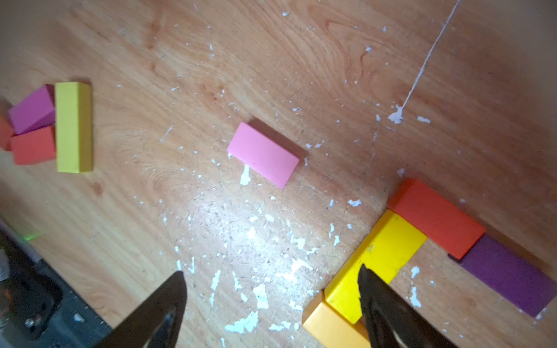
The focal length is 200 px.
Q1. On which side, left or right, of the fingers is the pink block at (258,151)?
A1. left

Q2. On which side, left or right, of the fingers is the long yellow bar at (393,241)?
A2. right

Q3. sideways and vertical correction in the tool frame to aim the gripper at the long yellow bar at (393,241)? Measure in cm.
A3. 9.5 cm right, 2.8 cm down

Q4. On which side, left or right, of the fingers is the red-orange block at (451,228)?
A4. right

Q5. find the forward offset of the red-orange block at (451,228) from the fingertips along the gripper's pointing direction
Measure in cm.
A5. 5.1 cm

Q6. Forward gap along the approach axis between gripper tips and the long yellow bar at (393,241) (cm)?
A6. 5.3 cm

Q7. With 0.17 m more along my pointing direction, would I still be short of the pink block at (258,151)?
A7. no

